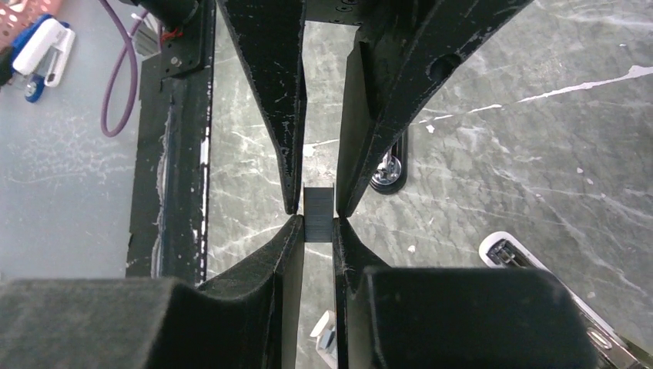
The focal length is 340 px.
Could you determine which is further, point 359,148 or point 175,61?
point 175,61

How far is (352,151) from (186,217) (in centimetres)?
33.0

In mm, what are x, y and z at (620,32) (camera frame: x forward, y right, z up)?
(272, 237, 124)

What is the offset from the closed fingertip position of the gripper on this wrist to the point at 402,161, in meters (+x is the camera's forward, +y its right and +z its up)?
(0.161, 0.070, 0.039)

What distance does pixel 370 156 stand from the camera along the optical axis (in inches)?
4.30

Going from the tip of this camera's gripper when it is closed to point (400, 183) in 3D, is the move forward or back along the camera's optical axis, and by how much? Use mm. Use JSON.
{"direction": "forward", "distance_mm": 157}

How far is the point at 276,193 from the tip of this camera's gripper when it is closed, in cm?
21.5

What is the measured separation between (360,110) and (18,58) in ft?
2.211

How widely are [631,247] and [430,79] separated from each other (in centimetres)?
25.3

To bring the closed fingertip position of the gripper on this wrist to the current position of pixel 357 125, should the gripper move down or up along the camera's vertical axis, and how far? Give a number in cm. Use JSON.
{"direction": "up", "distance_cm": 3.8}

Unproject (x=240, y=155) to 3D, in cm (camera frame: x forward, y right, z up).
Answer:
(38.6, -10.6, 3.1)

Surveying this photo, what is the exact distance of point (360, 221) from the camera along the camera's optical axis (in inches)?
12.42

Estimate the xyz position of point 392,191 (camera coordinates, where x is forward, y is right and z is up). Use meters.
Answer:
(0.309, 0.055, -0.008)

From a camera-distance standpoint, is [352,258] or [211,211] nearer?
[352,258]

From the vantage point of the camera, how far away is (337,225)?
12.9 cm

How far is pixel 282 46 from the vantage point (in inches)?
2.95

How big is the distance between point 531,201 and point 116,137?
51.6cm

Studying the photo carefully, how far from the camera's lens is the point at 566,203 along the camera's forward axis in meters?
0.258

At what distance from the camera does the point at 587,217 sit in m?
0.251

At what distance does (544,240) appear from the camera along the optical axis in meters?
0.258

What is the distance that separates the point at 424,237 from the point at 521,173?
0.313ft

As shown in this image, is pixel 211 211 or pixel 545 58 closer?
pixel 545 58

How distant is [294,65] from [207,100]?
1.259 feet

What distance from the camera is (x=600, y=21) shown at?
280 millimetres

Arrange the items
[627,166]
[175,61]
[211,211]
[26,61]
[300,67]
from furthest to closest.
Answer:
[26,61] → [175,61] → [211,211] → [627,166] → [300,67]

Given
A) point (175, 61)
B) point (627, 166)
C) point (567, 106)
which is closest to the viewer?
point (627, 166)

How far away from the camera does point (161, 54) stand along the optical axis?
1.542ft
